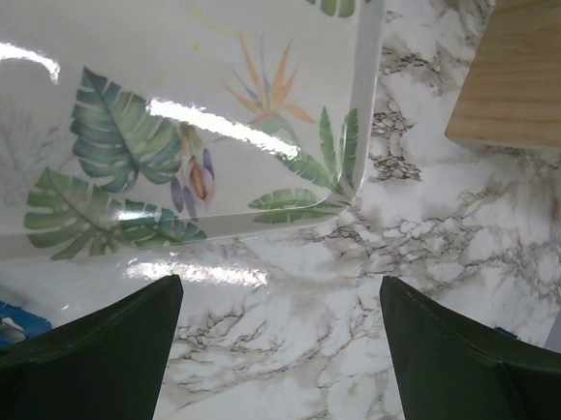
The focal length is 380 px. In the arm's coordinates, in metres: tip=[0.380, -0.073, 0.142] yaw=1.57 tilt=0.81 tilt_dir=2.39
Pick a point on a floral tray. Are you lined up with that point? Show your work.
Floral tray: pixel (178, 116)
Going straight down, the gripper lands at: (179, 219)
Gap right in the picture ≈ 0.005 m
Gap up in the picture ≈ 0.062 m
Picture right, in the arm's axes = (cos(yaw), sin(yaw)) = (cos(1.57), sin(1.57)) = (0.001, 1.000)
Picture up, in the arm's axes = (-sin(yaw), cos(yaw)) = (-1.000, 0.001)
Move = gap right × picture right + gap up × picture up = 0.005 × (0.001, 1.000) + 0.062 × (-1.000, 0.001) = (-0.062, 0.005) m
Goal = tip + move = (0.380, -0.073) + (-0.062, 0.005) = (0.318, -0.068) m
Length of the move = √((-0.062)² + 0.005²) = 0.062 m
Lined up (within 0.02 m)? 0.062 ≥ 0.02, so no
